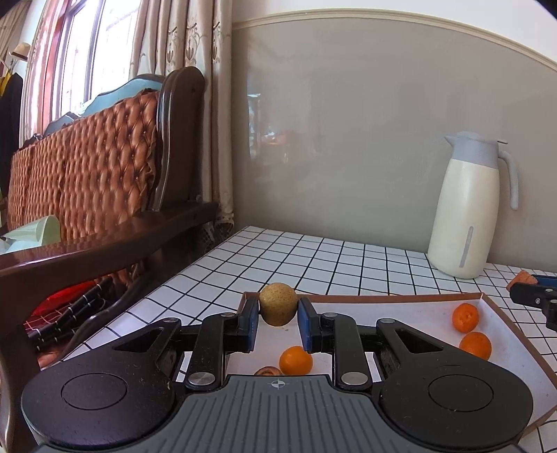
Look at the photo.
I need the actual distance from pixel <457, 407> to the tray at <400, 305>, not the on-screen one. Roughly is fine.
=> 266 millimetres
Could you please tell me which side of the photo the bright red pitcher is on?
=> The pitcher is white, and it's on the right.
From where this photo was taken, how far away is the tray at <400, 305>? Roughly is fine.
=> 283 millimetres
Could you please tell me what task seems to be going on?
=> Small round items seem to be being moved into or out of a white container on a table.
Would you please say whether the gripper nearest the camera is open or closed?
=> It appears to be closed around something.
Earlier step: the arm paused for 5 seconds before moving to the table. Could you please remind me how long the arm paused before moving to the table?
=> The arm paused for 5 seconds.
